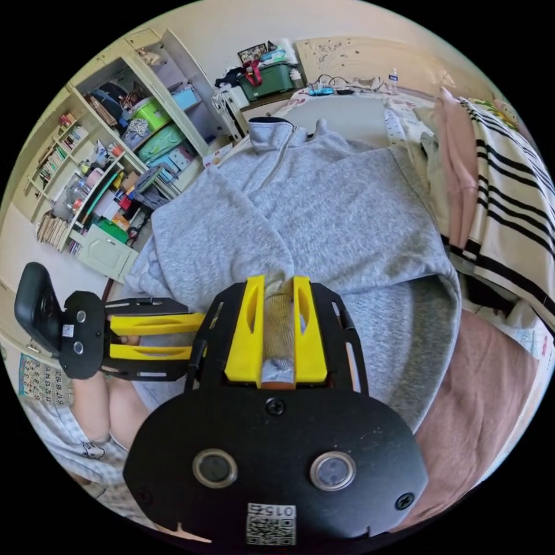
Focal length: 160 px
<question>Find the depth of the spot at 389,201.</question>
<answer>Around 10.6 inches.</answer>
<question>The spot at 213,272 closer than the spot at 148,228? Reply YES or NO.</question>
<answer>YES</answer>
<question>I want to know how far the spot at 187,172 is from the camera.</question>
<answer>Around 93.3 inches.</answer>
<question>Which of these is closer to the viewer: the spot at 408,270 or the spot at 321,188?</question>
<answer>Going with the spot at 408,270.</answer>
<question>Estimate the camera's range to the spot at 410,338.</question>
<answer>Depth: 7.6 inches.</answer>
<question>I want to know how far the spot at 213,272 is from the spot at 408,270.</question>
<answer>Best guess: 14.7 inches.</answer>
